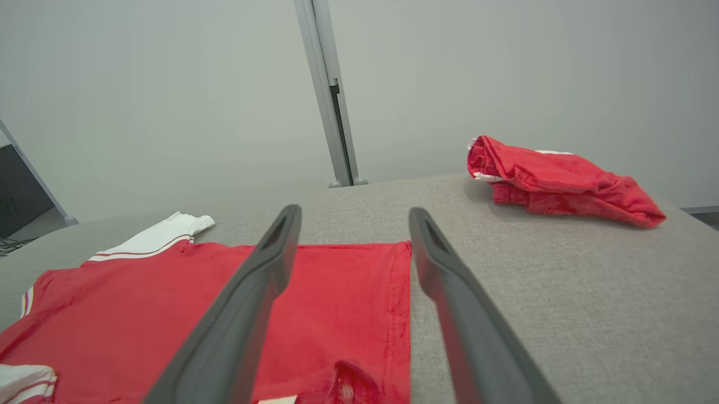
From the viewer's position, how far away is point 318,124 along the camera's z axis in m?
0.693

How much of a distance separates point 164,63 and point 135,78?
0.100m

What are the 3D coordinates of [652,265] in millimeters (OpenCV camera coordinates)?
(249, 56, 217)

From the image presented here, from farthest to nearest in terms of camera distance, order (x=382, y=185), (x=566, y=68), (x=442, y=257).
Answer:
(x=566, y=68) > (x=382, y=185) > (x=442, y=257)

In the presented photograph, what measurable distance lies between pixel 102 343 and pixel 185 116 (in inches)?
24.97

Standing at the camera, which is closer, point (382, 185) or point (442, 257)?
point (442, 257)

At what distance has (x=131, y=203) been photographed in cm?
87.7

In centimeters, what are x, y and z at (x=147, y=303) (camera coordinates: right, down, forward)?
(-20.7, 10.5, 26.5)

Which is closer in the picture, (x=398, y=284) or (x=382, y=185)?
(x=398, y=284)

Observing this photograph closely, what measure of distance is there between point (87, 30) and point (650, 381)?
108.9 cm

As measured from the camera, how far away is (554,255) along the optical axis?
24.3 cm

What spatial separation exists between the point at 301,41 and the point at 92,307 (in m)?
0.591

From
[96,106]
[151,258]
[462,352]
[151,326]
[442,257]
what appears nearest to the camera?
[462,352]

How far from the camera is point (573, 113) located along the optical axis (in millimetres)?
616

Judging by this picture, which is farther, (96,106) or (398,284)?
(96,106)

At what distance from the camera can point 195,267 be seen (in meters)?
0.302

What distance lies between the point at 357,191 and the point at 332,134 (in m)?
0.321

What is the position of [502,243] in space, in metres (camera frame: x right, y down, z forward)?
(0.142, 0.044, 0.265)

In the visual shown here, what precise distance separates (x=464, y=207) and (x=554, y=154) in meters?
0.159

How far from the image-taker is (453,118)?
653 mm

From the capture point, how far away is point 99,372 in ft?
0.687

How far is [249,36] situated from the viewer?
1.998ft

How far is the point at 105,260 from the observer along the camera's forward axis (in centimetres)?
35.1
